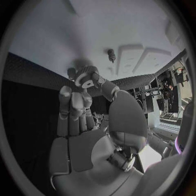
distance from camera to the surface at x=71, y=74 - 12.4 cm
depth to the surface at x=102, y=36 - 6.4 cm
the surface at x=129, y=56 depth - 9.5 cm
distance from camera to the surface at x=92, y=60 - 11.4 cm
greater camera distance (the surface at x=109, y=43, the surface at x=69, y=81) - The surface at x=69, y=81
distance camera to the surface at x=115, y=45 - 7.8 cm
distance the surface at x=115, y=45 to the surface at x=102, y=36 - 2.9 cm
